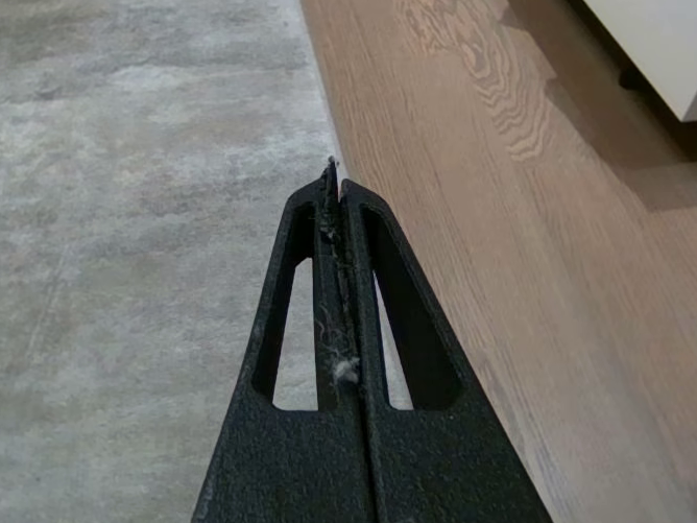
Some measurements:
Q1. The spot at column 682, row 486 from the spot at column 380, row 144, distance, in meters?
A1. 0.626

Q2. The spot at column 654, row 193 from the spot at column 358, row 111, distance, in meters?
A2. 0.479

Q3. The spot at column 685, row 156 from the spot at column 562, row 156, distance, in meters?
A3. 0.194

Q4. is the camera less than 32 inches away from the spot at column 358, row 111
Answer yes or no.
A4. No

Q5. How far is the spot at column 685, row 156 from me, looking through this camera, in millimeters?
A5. 1124

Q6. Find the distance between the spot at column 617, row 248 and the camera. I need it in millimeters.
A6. 992

